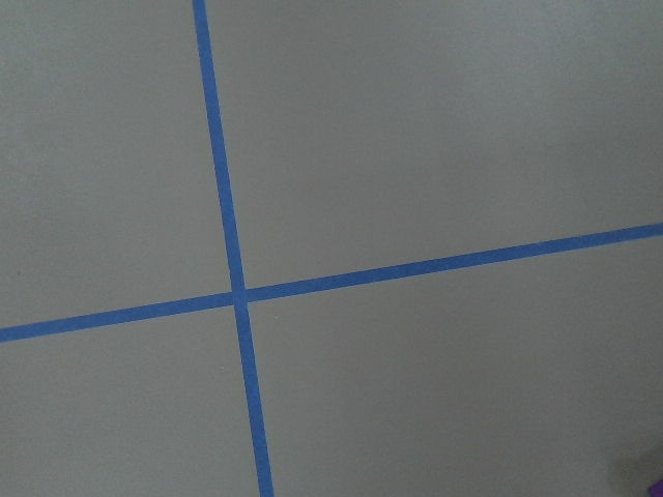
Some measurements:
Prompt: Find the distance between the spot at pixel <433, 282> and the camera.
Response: 0.365 m

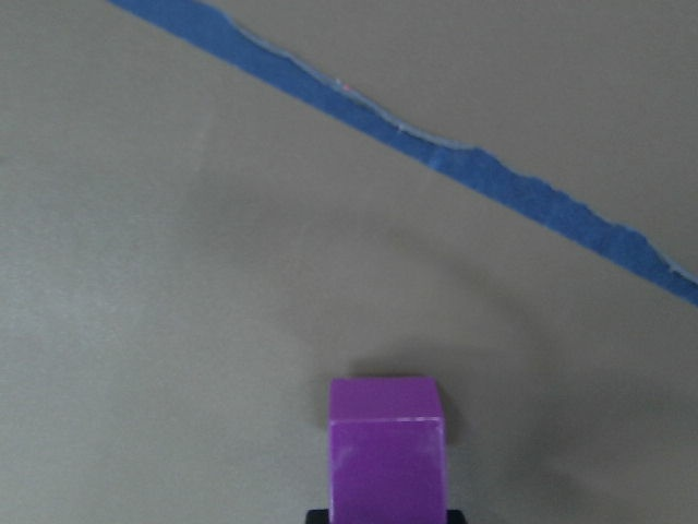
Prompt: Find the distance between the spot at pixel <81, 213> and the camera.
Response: 0.142 m

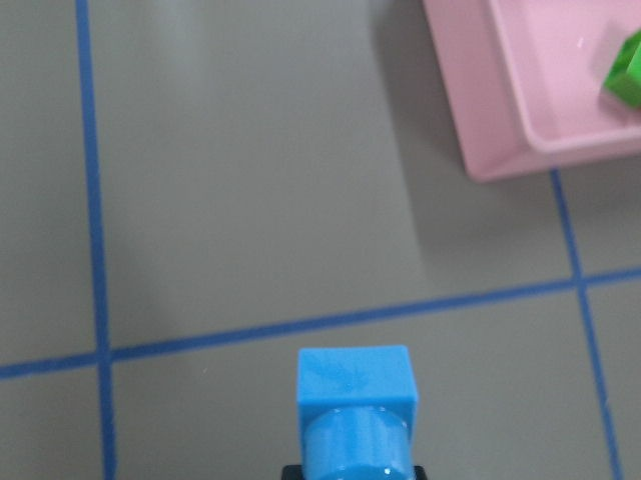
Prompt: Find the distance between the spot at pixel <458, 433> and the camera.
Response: 0.375 m

